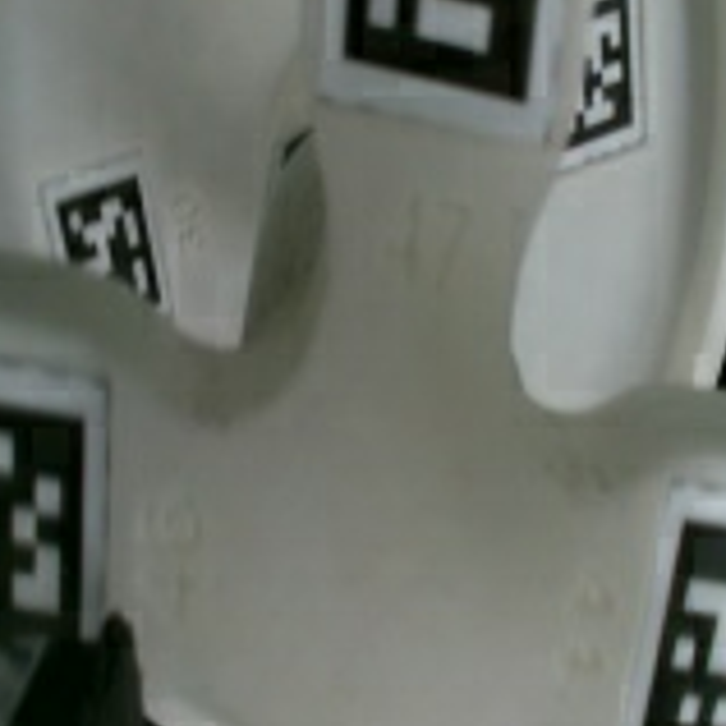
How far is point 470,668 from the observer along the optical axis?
3.60 inches

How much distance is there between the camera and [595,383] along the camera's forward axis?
0.676ft

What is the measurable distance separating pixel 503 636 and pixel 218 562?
3.5cm

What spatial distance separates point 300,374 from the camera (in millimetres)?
82

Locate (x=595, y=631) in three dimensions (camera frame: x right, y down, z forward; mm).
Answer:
(29, 19, 91)

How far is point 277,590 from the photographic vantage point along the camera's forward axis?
0.088 m

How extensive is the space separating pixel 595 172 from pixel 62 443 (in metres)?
0.149

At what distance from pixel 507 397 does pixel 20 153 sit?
0.143 metres

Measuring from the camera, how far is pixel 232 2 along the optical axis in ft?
0.575

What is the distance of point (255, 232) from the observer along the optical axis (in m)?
0.189

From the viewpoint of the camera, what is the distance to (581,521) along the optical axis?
88 mm

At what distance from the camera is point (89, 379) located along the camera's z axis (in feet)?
0.261

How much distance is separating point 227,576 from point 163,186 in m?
0.111

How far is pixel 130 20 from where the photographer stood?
6.89 inches

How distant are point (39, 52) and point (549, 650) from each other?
0.474 feet

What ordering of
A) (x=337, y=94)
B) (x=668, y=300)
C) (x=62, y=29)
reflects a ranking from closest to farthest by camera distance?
(x=337, y=94) → (x=62, y=29) → (x=668, y=300)

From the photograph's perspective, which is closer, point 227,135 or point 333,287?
point 333,287

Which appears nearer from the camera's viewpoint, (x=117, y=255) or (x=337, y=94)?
(x=337, y=94)

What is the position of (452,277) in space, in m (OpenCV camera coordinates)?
(0.010, -0.005, 0.079)

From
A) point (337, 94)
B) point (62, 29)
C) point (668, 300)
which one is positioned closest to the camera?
point (337, 94)

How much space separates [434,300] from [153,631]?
0.039 m

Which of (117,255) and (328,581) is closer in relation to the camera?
(328,581)

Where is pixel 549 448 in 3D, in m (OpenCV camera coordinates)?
(0.022, 0.006, 0.085)
